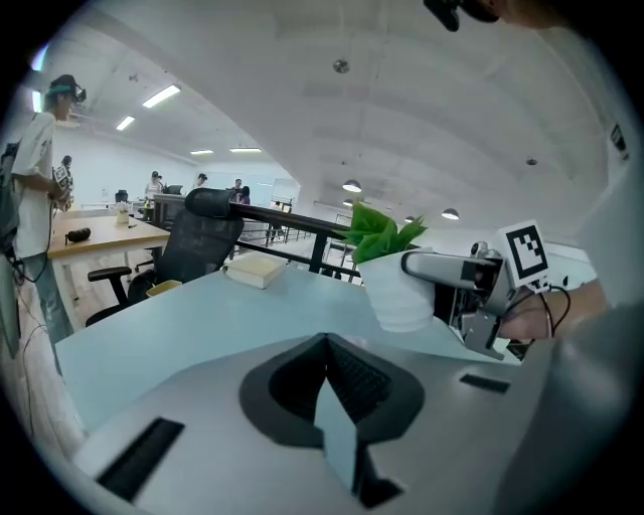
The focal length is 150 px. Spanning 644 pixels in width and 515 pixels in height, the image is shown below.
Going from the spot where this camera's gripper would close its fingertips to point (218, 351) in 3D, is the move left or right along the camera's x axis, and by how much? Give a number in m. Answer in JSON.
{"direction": "left", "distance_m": 0.188}

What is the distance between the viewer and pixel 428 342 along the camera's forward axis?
1.222ft

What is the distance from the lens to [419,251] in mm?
154

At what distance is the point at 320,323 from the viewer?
378mm

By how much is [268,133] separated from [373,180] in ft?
14.741

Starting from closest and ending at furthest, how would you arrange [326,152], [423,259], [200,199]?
[423,259] → [200,199] → [326,152]

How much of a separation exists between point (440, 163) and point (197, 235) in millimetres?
5145

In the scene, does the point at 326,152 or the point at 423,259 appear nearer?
the point at 423,259

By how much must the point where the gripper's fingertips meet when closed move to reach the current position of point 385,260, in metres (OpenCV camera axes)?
(0.068, -0.052, 0.060)

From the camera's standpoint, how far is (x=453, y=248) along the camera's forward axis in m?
4.449

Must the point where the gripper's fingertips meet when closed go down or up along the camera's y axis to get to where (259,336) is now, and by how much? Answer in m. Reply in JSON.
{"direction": "down", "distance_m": 0.108}

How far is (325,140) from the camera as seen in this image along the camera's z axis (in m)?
3.787

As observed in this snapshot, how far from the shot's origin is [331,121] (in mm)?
2939

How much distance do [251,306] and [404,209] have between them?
24.210 feet

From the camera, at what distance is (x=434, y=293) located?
169 millimetres

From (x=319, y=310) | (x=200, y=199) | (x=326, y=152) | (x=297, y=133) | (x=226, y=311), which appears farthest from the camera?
(x=326, y=152)

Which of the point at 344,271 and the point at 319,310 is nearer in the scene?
the point at 319,310

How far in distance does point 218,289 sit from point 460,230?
6.633 metres

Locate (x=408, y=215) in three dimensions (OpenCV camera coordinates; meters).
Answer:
(3.945, -1.951, 6.251)

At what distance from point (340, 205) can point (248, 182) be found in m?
4.290

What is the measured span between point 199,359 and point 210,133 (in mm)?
6245

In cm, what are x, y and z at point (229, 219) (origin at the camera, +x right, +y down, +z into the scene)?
(-47.0, -19.9, 70.1)

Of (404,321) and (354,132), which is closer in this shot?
(404,321)

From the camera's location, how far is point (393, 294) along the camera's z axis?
0.170m

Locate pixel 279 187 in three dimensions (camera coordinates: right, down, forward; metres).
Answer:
(-1.549, -2.613, 5.188)

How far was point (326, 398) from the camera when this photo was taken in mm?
186

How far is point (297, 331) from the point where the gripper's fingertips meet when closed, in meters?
0.254
